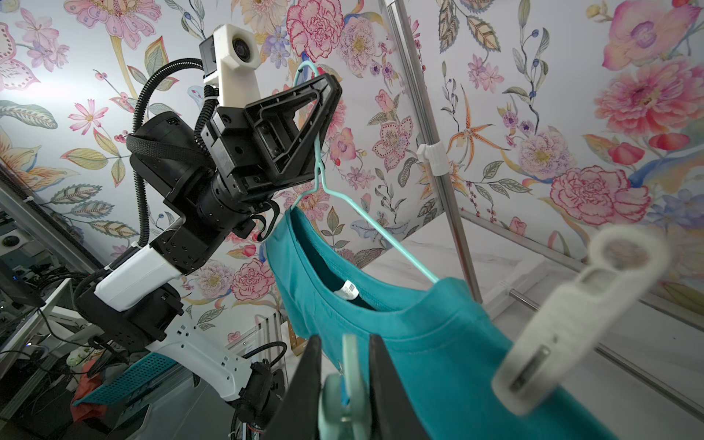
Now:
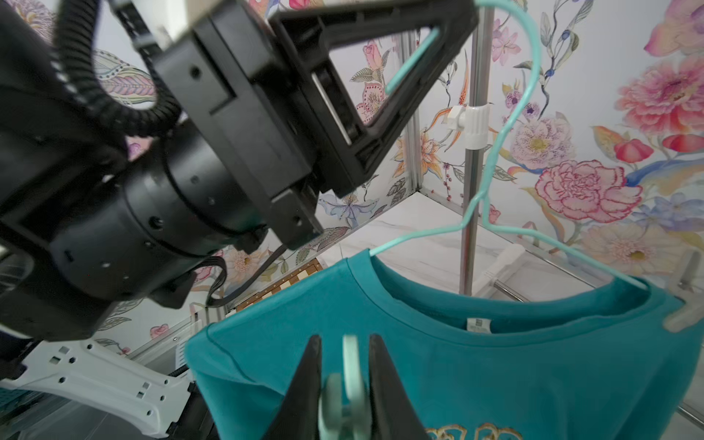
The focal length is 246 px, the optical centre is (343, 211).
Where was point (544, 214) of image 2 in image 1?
[566, 222]
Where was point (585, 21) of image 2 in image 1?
[547, 50]
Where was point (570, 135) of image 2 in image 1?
[566, 145]
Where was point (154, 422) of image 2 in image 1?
[231, 386]
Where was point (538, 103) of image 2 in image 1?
[531, 120]
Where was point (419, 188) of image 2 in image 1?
[449, 207]
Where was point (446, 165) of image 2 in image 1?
[468, 183]
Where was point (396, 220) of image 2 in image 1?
[423, 239]
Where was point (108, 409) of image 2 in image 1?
[200, 374]
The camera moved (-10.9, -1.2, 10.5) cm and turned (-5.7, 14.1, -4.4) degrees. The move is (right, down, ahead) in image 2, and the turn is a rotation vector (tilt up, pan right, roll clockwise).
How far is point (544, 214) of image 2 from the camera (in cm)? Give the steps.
Match in image 1: (566, 222)
Lens distortion: small
Corrected for the turn = (566, 222) rotated by (5.7, -14.1, 4.4) degrees = (474, 210)
Parallax in x = 474 − 544 = -70 px
Pixels from centre = 474 − 343 = 131 px
Depth = (focal length × move right − pixels from centre × move ahead) ÷ parallax = (246 × (-10.9) − 131 × 10.5) ÷ (-70) = (-2681.4 − 1375.5) ÷ (-70) = -4056.9 ÷ (-70) = 58.0 cm
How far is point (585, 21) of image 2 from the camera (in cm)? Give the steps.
Match in image 1: (547, 50)
Lens distortion: small, but non-square pixels can throw off triangulation
Estimated depth ≈ 39.0 cm
